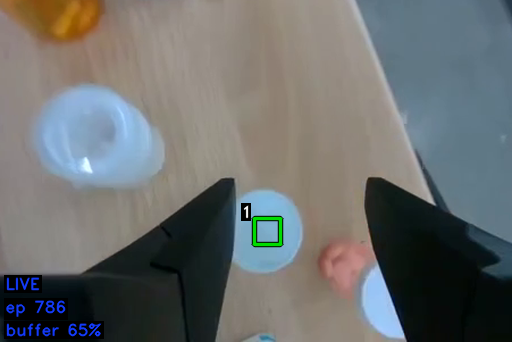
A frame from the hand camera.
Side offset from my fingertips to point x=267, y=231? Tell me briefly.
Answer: Maybe 0.5 inches left.
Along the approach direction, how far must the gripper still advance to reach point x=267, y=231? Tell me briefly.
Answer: Point x=267, y=231 is 0.3 inches ahead.
